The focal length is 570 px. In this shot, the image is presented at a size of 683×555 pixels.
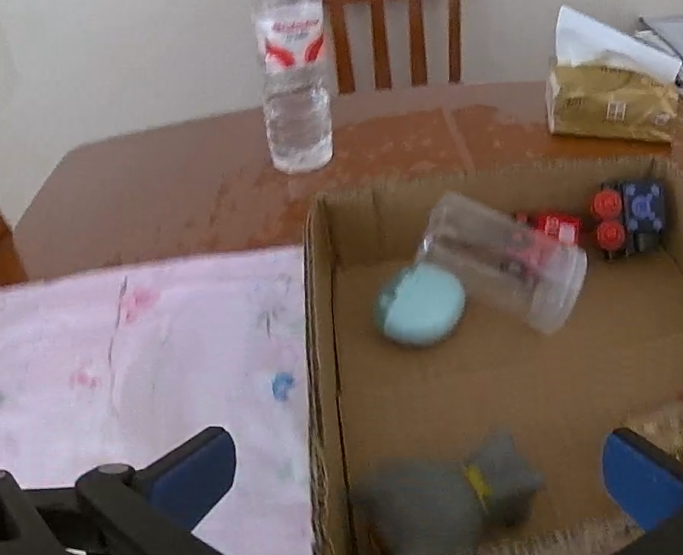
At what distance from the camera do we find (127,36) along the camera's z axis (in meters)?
1.185

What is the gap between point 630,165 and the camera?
355 millimetres

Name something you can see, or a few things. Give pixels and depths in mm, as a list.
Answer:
- grey toy (449,499): 210 mm

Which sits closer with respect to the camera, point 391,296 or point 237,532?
point 237,532

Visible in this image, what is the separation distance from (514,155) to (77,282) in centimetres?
40.7

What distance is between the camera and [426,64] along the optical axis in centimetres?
120.7

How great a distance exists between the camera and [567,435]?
0.864 feet

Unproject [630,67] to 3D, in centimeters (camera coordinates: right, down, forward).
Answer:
(27.5, -21.0, 47.4)

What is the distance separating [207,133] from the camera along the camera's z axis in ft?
2.062

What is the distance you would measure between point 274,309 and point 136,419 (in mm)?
119

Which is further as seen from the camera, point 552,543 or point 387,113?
point 387,113

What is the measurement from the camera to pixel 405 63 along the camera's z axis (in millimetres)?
1209

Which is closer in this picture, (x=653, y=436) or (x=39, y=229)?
(x=653, y=436)

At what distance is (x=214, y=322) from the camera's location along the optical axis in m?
0.381

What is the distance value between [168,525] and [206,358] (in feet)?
0.939

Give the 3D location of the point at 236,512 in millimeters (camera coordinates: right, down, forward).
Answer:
(-57, 120, 272)

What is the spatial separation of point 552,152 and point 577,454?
1.114ft

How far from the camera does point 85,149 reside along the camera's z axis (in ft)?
2.165
